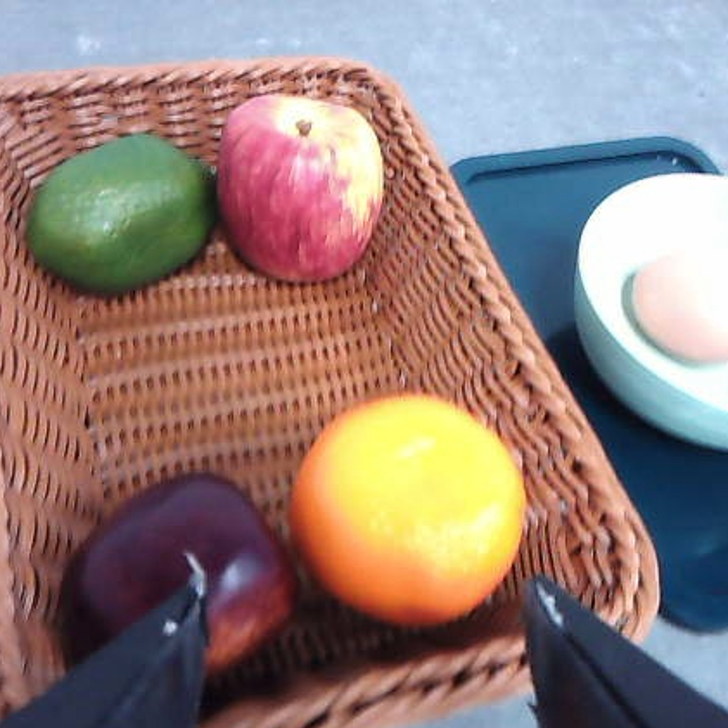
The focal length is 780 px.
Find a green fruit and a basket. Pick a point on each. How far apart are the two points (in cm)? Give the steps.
Green fruit: at (123, 211), depth ≈ 30.5 cm
Basket: at (89, 398), depth ≈ 31.0 cm
Gap in the image plane ≈ 7.4 cm
Depth gap = 31.0 - 30.5 = 0.5 cm
Straight-line distance = √(gap in the image plane² + depth gap²) = √(7.4² + 0.5²) = 7.4 cm
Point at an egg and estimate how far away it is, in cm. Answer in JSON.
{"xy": [692, 301], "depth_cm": 38.4}
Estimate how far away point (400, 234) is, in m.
0.348
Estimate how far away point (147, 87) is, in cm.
35.0
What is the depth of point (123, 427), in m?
0.306
